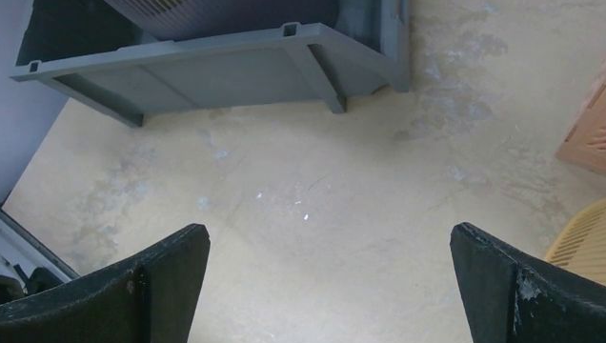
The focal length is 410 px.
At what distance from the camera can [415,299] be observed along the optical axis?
431 millimetres

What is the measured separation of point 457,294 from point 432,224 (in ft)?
0.26

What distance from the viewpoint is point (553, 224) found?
0.40 meters

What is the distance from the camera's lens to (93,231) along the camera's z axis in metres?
0.62

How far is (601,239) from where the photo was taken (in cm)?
27.2

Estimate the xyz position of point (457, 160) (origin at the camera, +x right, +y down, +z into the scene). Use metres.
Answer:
(0.176, -0.012, 0.456)

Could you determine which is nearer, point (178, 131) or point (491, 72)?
point (491, 72)

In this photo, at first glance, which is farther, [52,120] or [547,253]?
[52,120]

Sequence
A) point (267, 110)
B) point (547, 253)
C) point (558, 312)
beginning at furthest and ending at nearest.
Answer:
point (267, 110) → point (547, 253) → point (558, 312)

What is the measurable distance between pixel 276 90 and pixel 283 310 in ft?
0.87

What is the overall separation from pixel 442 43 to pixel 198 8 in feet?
0.95

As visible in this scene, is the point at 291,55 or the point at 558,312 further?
the point at 291,55

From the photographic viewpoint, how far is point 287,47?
0.39 meters

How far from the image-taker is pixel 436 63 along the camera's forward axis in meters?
0.50

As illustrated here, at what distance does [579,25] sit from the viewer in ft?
1.47

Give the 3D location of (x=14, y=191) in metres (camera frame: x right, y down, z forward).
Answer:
(-0.471, 0.034, 0.701)

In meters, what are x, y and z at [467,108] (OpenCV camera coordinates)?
(0.191, -0.074, 0.468)

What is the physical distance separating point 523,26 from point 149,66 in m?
0.43

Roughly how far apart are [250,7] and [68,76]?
0.24 meters

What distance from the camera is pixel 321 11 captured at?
20.27 inches

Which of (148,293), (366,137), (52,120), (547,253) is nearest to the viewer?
(148,293)

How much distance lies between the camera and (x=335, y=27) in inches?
21.94

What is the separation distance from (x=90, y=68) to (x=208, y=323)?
32.4cm
